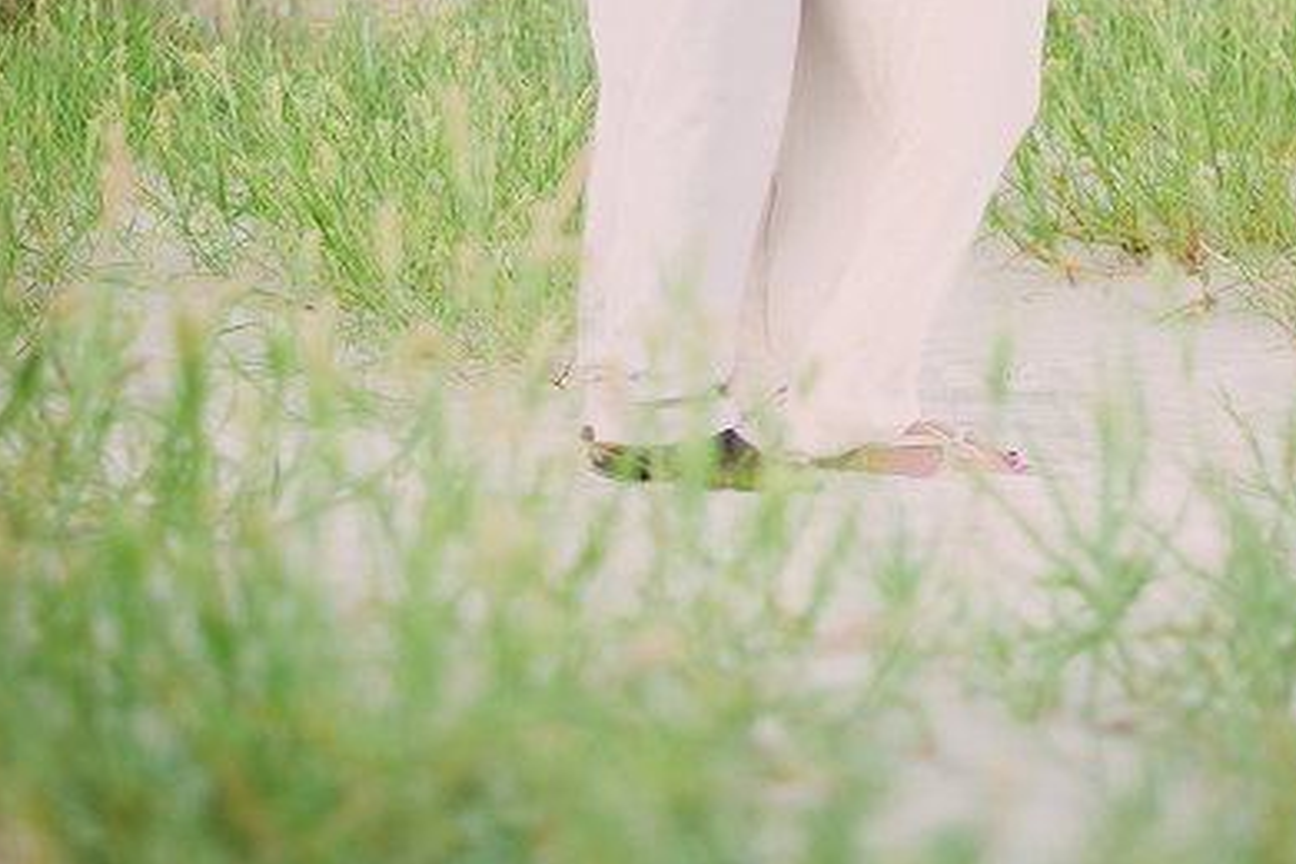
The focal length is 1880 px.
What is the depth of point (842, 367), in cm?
259.0
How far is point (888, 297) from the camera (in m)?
2.569
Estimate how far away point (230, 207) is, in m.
3.167
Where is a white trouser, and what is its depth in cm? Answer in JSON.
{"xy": [676, 51], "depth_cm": 239.6}
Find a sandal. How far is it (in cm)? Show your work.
Location: (932, 456)
Edge pixels: (812, 460), (1028, 463)
Span in pixels = sqrt((1028 - 812)^2 + (463 - 460)^2) = 216 px
Physical span: about 30.1 cm
Distance from the camera = focal length * physical span / span in pixels = 1880 * 30.1 / 216 = 262.0 cm
